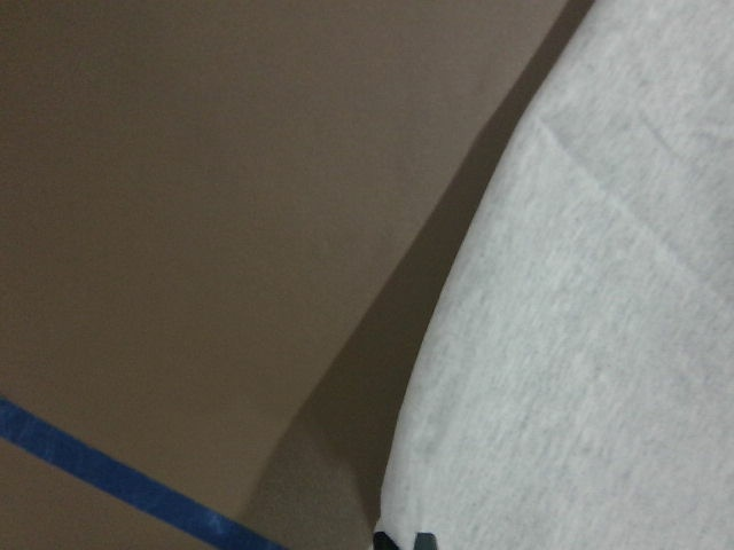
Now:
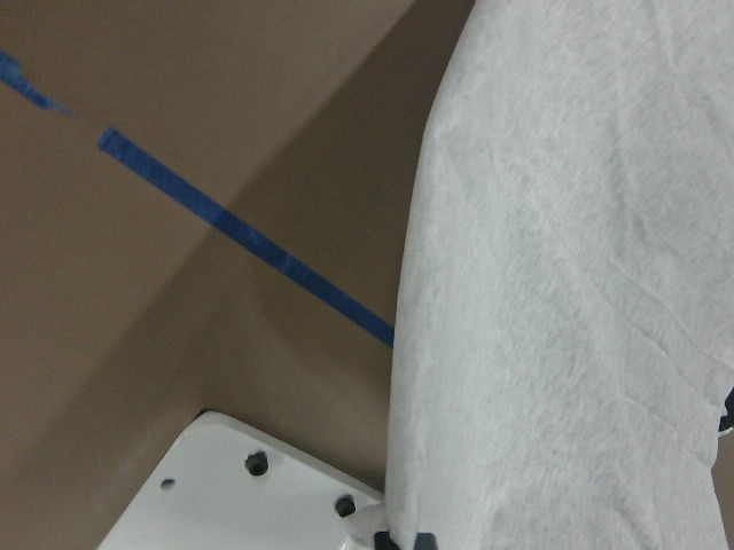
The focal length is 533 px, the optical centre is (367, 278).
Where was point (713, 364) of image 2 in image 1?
out of view
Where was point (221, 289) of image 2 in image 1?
out of view
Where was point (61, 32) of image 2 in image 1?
out of view
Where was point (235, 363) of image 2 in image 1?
out of view
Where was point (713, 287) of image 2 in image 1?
out of view
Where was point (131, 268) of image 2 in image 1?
out of view
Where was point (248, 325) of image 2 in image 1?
out of view
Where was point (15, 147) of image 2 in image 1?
out of view
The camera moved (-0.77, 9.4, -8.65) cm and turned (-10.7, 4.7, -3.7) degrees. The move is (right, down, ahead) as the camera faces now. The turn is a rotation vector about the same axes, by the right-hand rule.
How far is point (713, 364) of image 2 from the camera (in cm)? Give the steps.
In image 1: out of view, so can't triangulate
Depth by eye: about 31.7 cm
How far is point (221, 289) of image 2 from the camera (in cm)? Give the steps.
In image 1: out of view, so can't triangulate
Depth by eye: about 28.0 cm
